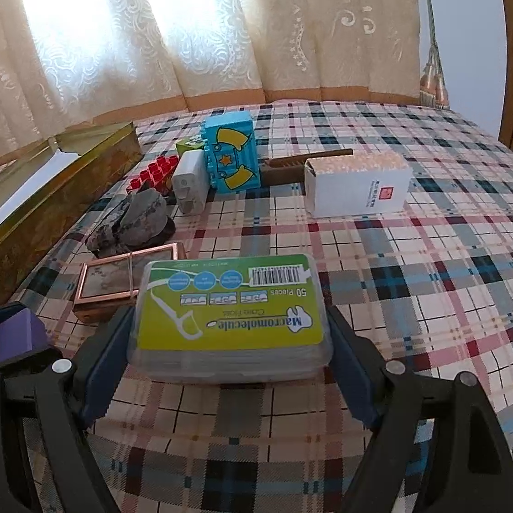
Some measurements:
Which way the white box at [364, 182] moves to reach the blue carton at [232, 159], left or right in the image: left.
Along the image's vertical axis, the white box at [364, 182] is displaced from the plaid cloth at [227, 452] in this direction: up.
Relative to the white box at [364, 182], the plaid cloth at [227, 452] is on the left in the image.
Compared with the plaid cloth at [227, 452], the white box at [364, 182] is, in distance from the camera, farther.
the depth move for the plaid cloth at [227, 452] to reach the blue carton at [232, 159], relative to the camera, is farther
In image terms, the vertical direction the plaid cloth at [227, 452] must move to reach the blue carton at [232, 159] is up.
